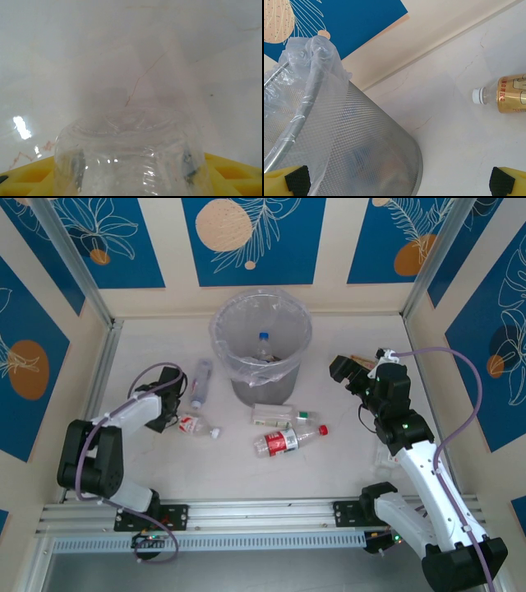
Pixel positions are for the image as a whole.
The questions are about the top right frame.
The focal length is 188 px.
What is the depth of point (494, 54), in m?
0.420
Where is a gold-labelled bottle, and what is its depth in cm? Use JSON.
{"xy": [525, 93], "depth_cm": 27.8}
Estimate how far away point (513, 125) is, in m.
0.324
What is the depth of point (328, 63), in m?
0.223
